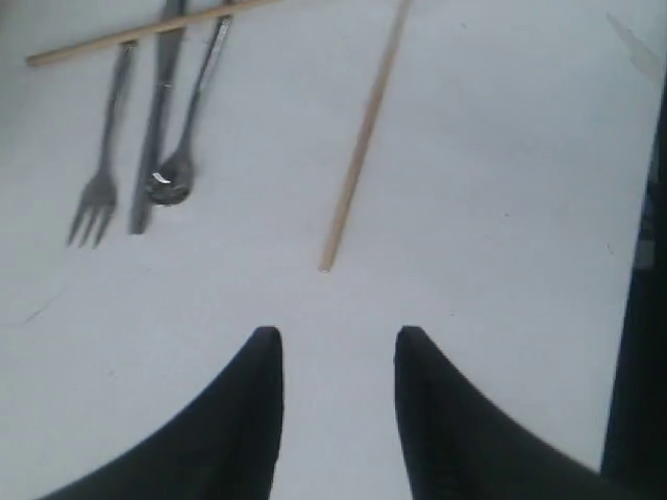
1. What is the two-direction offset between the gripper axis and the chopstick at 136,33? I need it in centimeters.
14.4 cm to the left; 7.1 cm up
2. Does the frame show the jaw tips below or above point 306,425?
above
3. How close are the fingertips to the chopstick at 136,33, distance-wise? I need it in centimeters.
about 34.2 cm
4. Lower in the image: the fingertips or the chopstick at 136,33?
the fingertips
